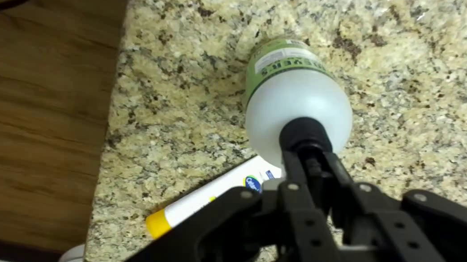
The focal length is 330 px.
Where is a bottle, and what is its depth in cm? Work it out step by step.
Position in the image: (292, 89)
Opposite edges: (246, 111), (340, 87)
Span in pixels = sqrt((340 - 246)^2 + (111 - 87)^2) = 97 px
Actual span ≈ 5.8 cm
Depth = focal length * actual span / span in pixels = 330 * 5.8 / 97 = 19.7 cm
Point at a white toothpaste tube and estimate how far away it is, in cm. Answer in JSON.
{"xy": [254, 171], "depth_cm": 35.9}
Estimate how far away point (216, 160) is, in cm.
36.0
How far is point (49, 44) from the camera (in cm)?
107.2
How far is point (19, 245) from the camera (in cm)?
155.2
